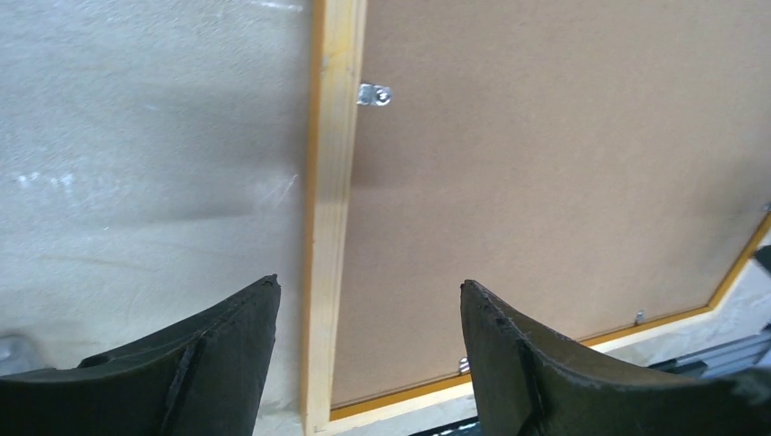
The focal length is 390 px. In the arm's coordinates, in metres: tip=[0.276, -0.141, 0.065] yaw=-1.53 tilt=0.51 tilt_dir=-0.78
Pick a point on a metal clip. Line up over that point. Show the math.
Metal clip: pixel (373, 93)
Spot straight below the gripper: (334, 225)
Offset right in the image ≈ 0.020 m
Offset up in the image ≈ 0.061 m
Image right, in the arm's axes = (cos(yaw), sin(yaw)) = (cos(-1.53), sin(-1.53)) = (0.041, -0.999)
Image up, in the arm's axes = (-sin(yaw), cos(yaw)) = (0.999, 0.041)
Move = offset right × image right + offset up × image up = 0.020 × (0.041, -0.999) + 0.061 × (0.999, 0.041) = (0.062, -0.017) m
New position = tip + move = (0.276, -0.141) + (0.062, -0.017) = (0.338, -0.158) m
Length of the move = √(0.062² + (-0.017)²) = 0.064 m
Lined up to begin with (within 0.02 m)? 0.064 ≥ 0.02, so no
